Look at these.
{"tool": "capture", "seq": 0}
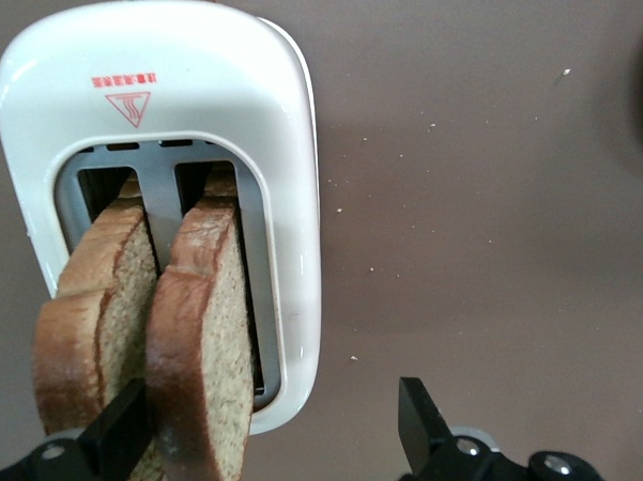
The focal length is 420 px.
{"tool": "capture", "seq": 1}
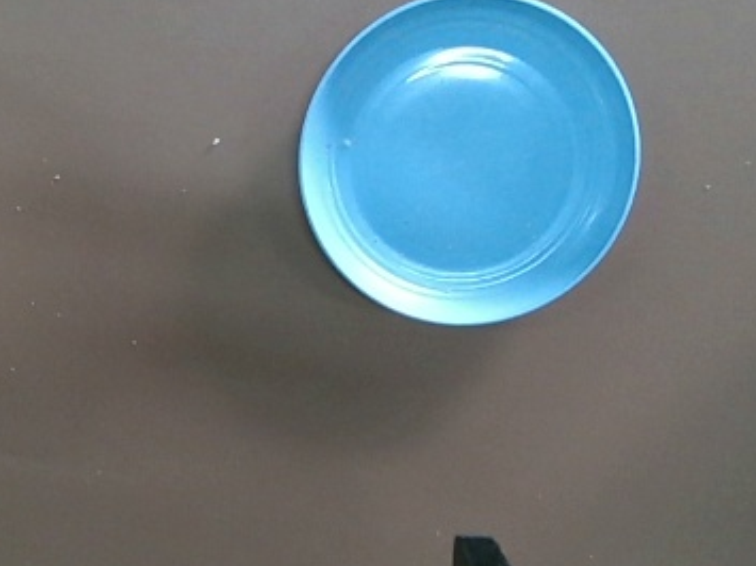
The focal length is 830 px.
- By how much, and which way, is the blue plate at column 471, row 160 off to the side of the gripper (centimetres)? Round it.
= 14 right
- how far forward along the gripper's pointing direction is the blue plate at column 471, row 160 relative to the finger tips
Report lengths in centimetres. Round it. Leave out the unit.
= 35
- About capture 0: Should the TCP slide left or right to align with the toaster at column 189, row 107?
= left
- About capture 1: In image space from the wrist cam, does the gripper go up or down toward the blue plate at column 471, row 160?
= up
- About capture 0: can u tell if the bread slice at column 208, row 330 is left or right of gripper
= left
